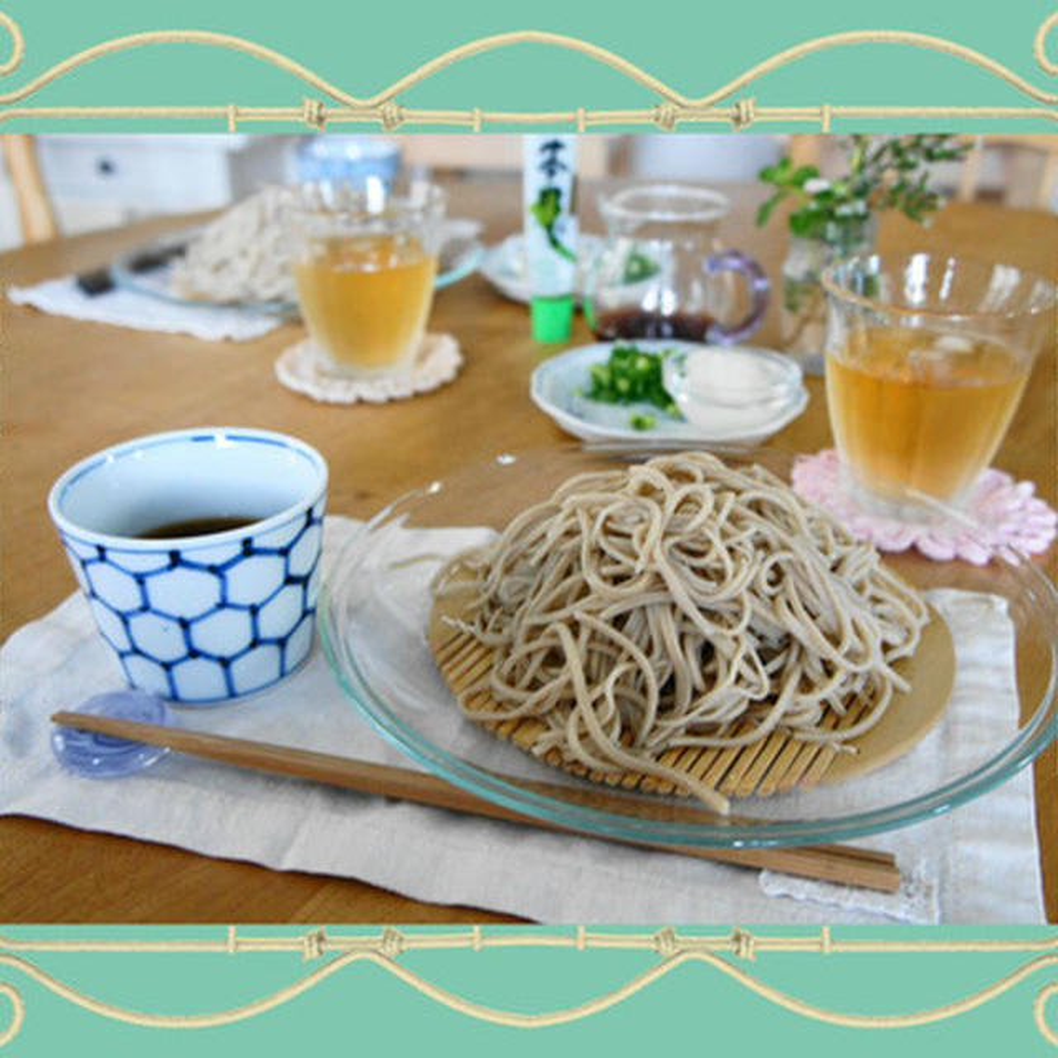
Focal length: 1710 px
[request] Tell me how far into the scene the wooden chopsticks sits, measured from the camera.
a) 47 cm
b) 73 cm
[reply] a
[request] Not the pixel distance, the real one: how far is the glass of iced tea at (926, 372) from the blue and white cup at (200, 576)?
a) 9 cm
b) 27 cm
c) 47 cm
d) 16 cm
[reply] b
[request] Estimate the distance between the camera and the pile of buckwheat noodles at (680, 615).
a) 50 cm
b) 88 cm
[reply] a
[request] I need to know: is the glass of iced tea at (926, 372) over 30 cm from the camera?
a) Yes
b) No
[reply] a
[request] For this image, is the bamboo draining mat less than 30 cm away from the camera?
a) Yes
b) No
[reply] b
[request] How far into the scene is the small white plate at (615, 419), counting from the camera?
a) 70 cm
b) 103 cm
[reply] a
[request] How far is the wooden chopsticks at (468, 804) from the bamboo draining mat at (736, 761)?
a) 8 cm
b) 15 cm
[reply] a
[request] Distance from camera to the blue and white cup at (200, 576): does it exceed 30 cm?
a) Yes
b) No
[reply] a
